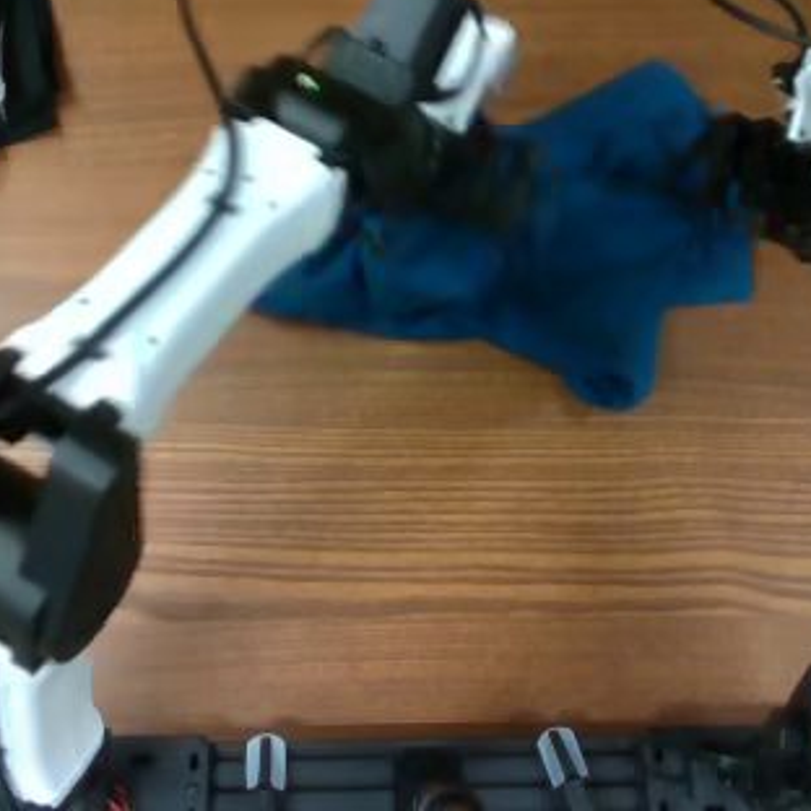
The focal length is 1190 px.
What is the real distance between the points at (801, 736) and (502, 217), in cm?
36.0
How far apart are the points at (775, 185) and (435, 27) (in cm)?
32.1
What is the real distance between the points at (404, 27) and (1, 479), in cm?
30.7
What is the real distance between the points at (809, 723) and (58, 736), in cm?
43.1
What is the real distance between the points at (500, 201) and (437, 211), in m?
0.04
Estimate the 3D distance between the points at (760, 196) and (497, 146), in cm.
21.6
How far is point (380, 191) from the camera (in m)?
0.61
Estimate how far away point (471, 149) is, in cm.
73.5
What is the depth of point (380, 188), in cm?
60.9
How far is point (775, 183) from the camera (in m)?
0.83
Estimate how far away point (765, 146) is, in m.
0.83
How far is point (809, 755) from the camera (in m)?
0.69
